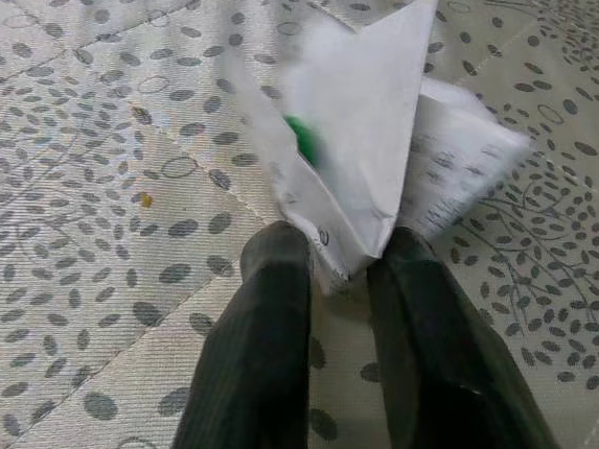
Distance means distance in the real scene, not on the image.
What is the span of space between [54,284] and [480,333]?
0.310 ft

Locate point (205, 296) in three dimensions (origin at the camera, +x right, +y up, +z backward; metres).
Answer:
(-0.023, -0.018, -0.105)

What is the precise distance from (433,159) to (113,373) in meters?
0.096

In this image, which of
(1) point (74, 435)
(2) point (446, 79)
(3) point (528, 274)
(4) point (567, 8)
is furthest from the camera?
(4) point (567, 8)

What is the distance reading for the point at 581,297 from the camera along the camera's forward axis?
120mm

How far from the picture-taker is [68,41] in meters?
0.142

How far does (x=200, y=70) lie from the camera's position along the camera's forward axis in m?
0.142

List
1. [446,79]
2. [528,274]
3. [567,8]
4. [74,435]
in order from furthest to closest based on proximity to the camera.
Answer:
[567,8], [446,79], [528,274], [74,435]

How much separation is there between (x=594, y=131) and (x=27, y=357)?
19.2 cm

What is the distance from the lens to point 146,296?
0.341 ft

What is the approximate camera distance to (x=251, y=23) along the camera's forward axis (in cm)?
15.7

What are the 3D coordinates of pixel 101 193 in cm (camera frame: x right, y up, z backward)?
(-5.4, 0.8, -11.6)

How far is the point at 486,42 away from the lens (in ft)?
0.573

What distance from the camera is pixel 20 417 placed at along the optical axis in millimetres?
89

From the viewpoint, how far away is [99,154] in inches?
4.80

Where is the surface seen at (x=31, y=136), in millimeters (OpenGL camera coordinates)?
(-77, 25, -122)

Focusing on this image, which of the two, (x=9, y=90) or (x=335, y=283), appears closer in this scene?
(x=335, y=283)

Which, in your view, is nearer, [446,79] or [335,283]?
[335,283]

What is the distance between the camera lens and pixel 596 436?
10.2cm

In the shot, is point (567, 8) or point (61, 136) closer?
point (61, 136)

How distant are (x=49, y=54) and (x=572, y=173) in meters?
0.178

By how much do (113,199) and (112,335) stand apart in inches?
1.46
